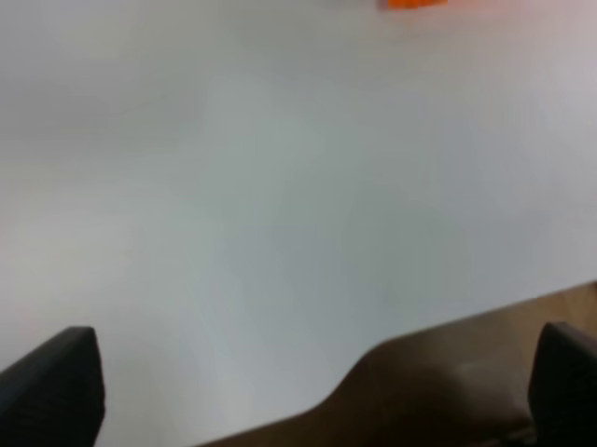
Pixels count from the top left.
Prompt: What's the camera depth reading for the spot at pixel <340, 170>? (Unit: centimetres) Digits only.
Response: 35.3

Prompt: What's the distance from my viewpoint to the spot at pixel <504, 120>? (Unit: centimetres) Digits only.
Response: 37.4

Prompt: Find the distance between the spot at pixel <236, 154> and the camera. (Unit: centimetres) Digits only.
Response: 35.0

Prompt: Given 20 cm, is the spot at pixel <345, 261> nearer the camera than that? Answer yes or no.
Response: No

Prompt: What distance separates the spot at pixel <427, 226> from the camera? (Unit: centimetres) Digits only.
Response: 34.7

